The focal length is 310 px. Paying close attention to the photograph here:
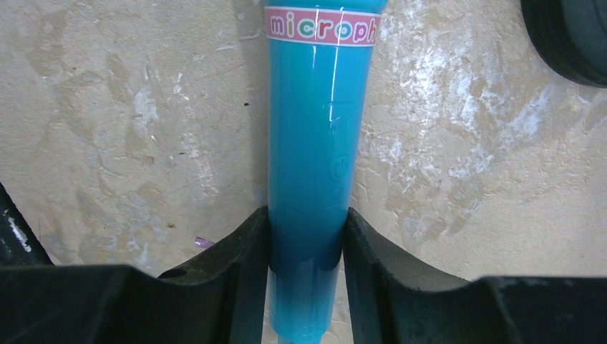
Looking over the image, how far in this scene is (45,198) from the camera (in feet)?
0.458

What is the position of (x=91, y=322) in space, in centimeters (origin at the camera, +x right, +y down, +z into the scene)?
(-2.2, 1.5, 3.1)

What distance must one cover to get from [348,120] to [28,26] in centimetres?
12.1

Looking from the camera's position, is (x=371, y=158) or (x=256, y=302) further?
(x=371, y=158)

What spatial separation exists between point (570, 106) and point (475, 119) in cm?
4.5

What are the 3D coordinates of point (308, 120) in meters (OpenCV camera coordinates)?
(0.000, -0.018, 0.100)

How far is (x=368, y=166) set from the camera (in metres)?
0.146

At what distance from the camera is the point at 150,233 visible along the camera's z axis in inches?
5.97

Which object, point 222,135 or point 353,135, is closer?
point 353,135

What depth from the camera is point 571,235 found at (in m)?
0.173

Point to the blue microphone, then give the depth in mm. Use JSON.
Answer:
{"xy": [320, 129], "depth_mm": 101}

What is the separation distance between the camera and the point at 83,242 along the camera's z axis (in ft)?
0.494

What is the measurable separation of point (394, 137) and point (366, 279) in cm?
7.5

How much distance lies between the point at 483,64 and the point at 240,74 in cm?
10.2

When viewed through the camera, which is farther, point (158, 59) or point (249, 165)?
point (249, 165)

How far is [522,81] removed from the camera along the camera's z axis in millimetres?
135

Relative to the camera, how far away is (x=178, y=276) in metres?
0.070

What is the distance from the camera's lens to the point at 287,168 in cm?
10.9
